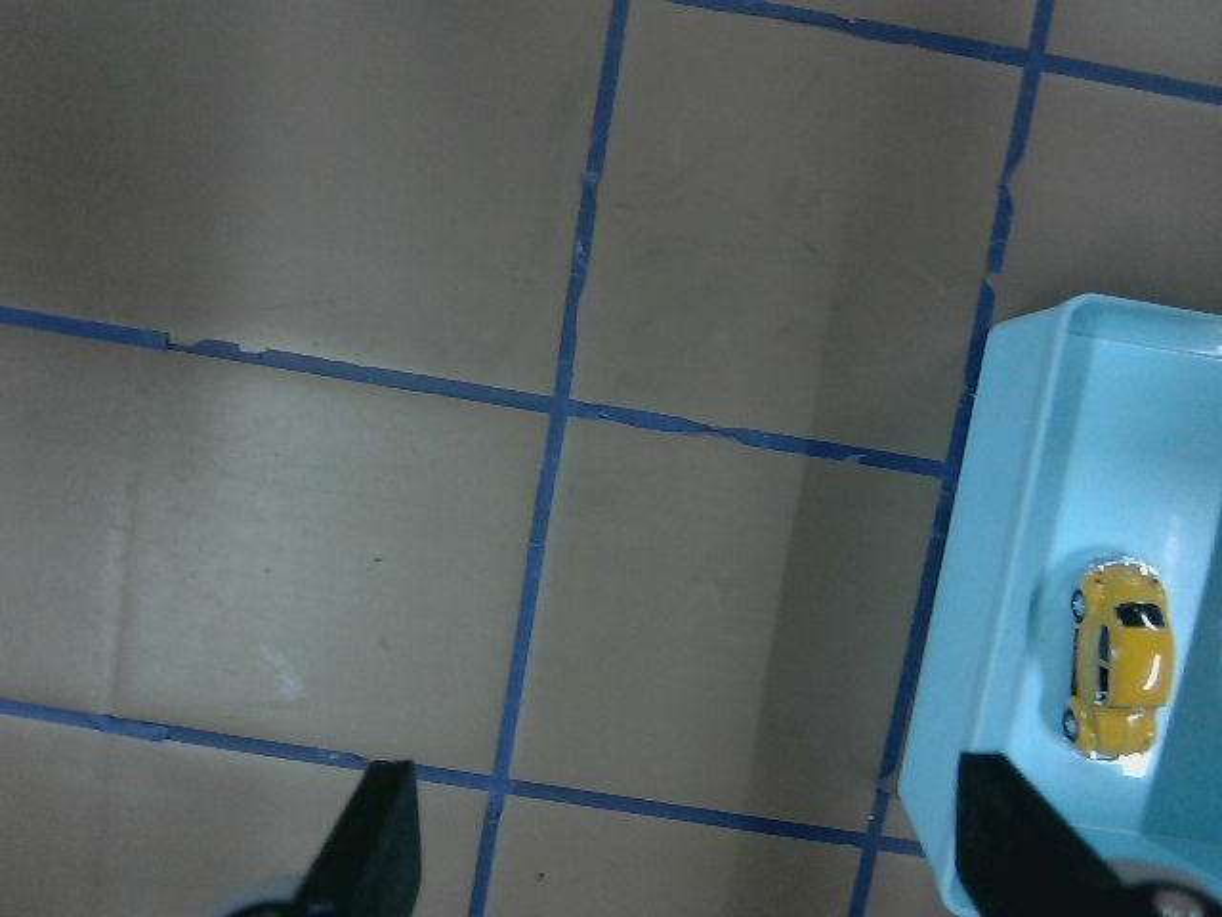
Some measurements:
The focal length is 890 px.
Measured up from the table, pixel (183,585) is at 0.000 m.
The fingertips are 0.373 m off the table.
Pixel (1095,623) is 0.027 m above the table.
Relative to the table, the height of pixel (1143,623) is 0.040 m.
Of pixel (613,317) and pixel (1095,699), pixel (613,317) is lower.
